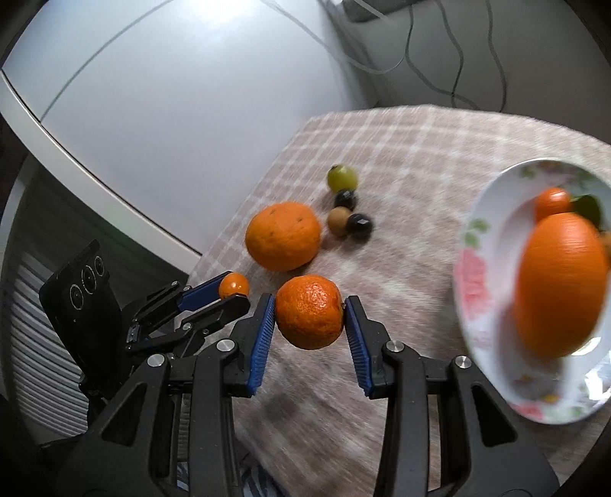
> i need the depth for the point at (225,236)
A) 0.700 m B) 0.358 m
B)
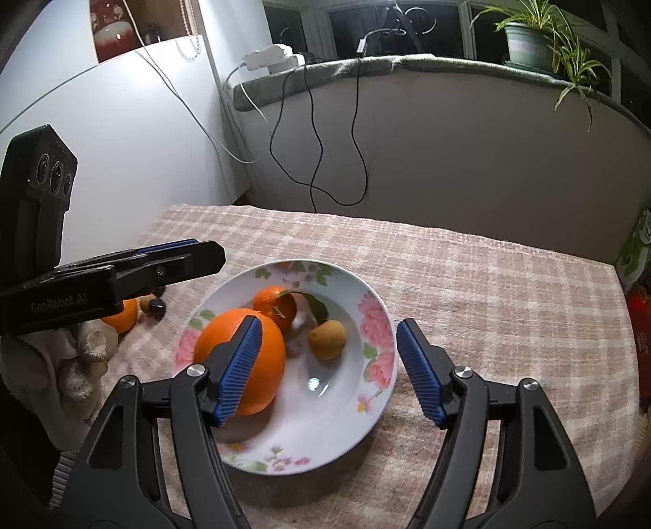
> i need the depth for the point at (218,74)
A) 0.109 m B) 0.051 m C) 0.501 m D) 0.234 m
C)
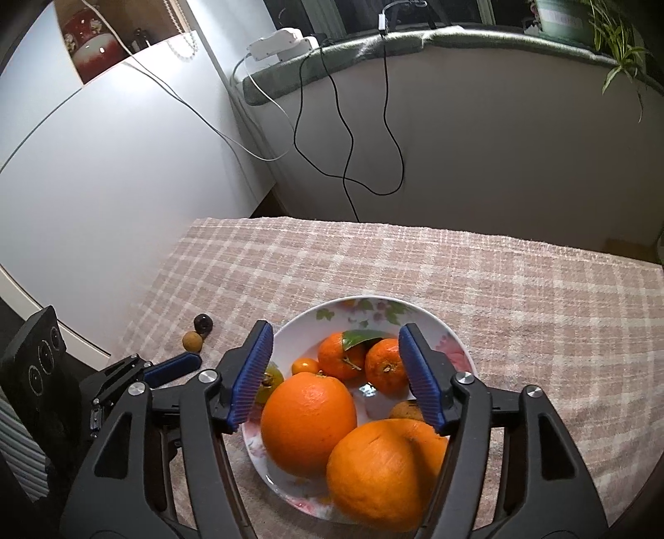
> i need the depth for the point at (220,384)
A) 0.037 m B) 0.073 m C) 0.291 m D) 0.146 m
B)
